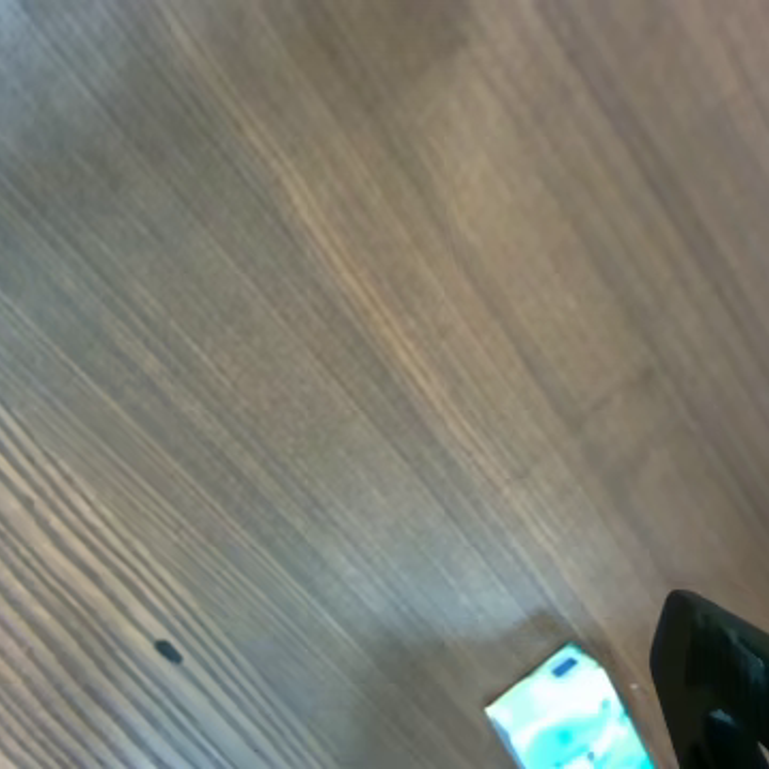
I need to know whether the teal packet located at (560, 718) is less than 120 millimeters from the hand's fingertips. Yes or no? no
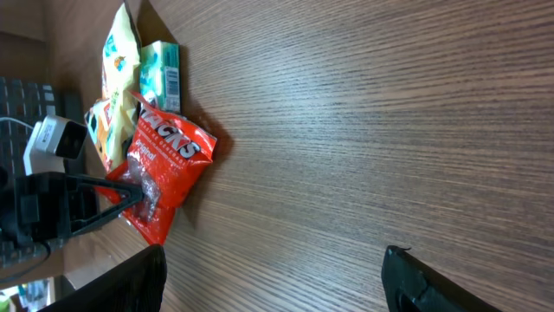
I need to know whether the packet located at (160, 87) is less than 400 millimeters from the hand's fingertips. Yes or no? yes
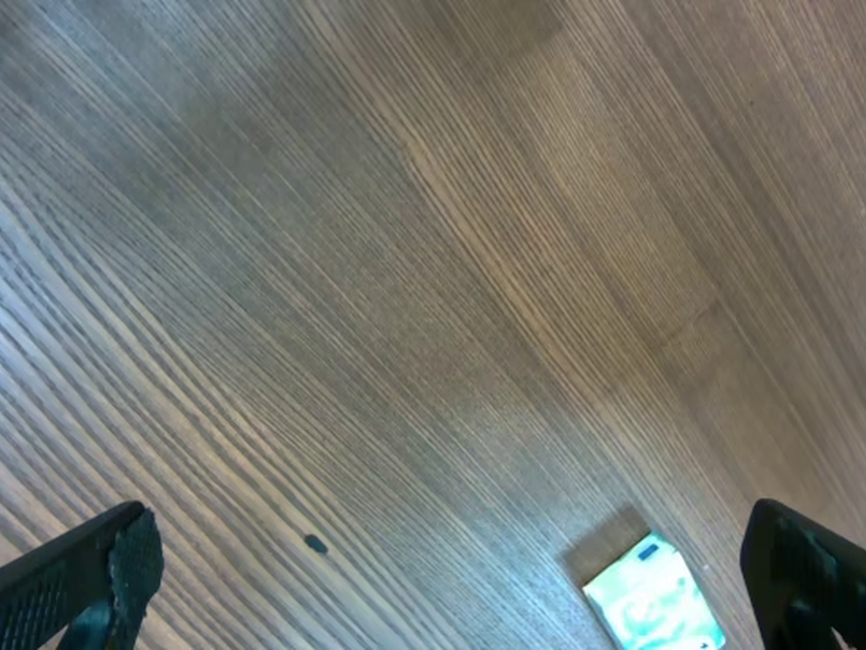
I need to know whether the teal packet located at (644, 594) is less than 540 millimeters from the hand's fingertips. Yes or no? yes
